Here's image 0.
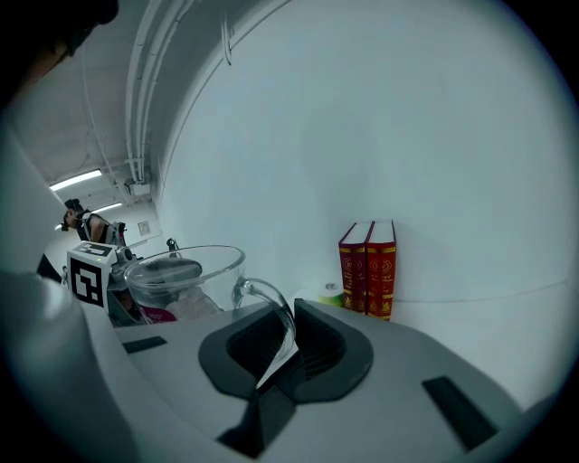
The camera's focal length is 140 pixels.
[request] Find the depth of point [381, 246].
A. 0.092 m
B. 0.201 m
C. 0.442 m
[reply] B
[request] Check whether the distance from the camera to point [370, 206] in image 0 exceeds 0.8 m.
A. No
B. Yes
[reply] A
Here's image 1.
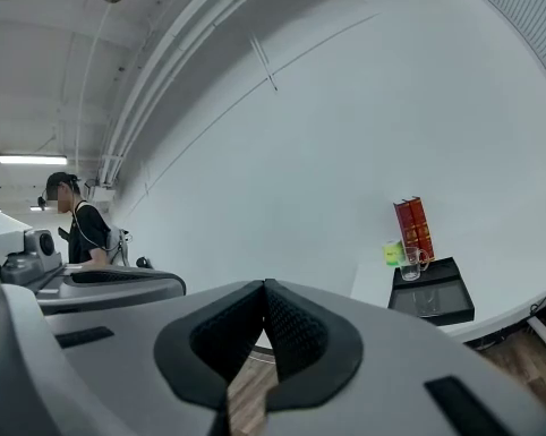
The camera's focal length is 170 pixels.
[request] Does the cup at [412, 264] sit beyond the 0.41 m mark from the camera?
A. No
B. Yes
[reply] B
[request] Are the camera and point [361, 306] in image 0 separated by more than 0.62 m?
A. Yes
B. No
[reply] B
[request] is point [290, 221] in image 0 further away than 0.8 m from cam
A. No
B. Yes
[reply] A
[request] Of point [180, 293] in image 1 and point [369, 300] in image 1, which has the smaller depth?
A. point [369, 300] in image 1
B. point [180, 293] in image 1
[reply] B
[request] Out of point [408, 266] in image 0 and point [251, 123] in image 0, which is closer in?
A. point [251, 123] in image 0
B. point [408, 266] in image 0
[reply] B
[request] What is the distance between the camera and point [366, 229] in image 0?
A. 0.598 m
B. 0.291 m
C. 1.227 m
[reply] B
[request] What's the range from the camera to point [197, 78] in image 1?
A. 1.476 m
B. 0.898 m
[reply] A
